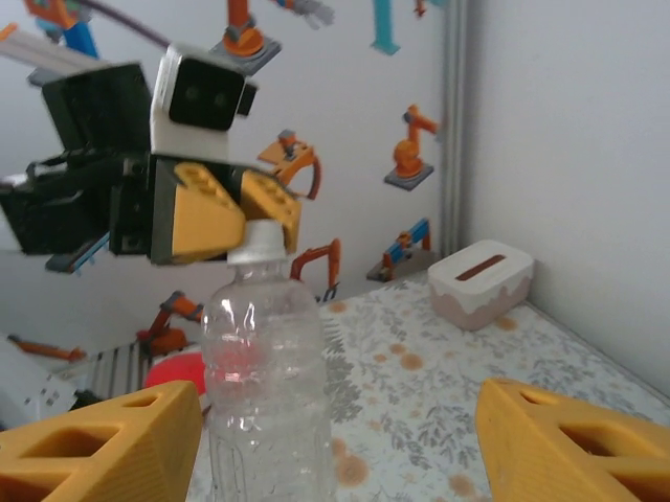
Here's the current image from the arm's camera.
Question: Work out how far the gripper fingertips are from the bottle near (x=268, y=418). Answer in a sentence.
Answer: Measured from the fingertips, the bottle near (x=268, y=418) is 11.8 cm away.

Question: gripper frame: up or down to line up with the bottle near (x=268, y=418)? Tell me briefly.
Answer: It's down.

